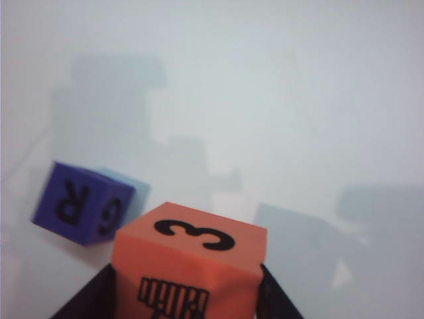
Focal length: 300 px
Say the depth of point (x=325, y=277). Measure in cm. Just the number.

24.5

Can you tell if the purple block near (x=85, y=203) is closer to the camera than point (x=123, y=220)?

yes

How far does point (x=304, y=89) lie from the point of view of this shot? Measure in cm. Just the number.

26.5

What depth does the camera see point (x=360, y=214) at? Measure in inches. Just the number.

9.7

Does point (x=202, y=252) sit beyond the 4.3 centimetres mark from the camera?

yes

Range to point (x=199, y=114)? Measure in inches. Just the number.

10.9

